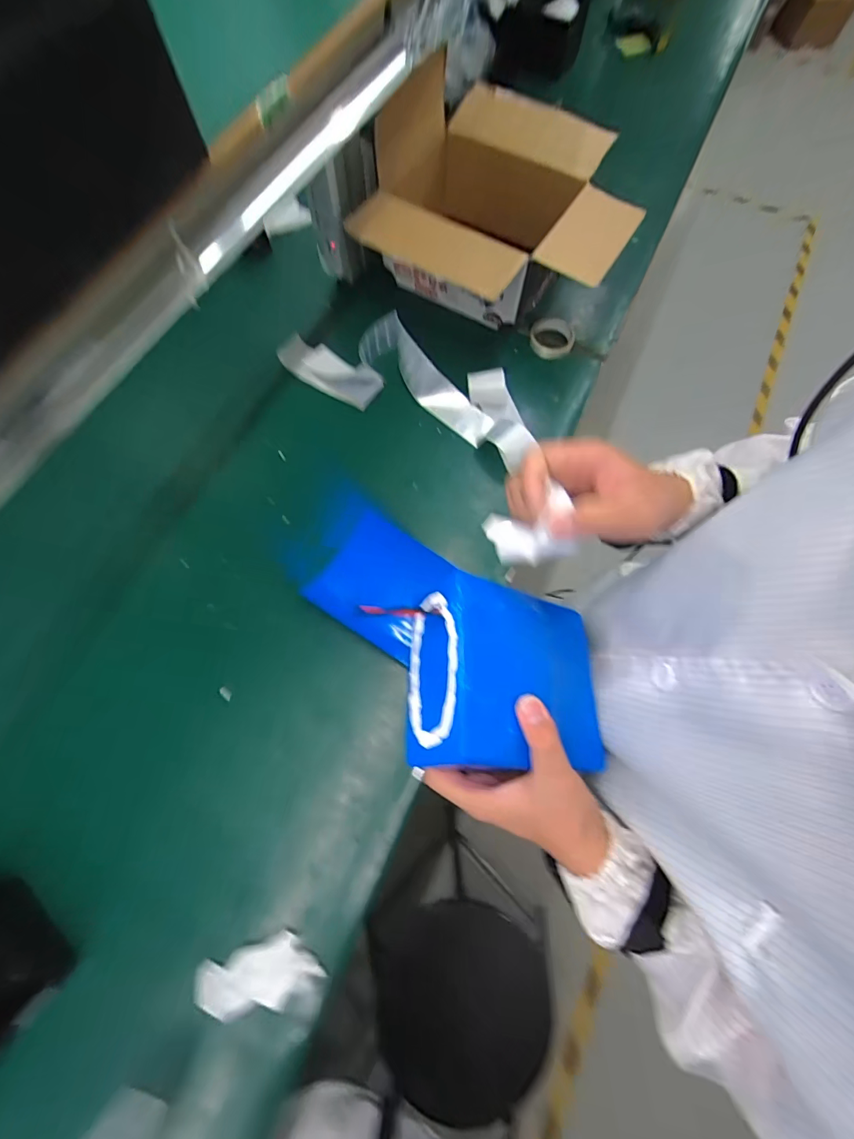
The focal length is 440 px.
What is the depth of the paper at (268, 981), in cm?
56.5
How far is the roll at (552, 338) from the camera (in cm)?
90.9
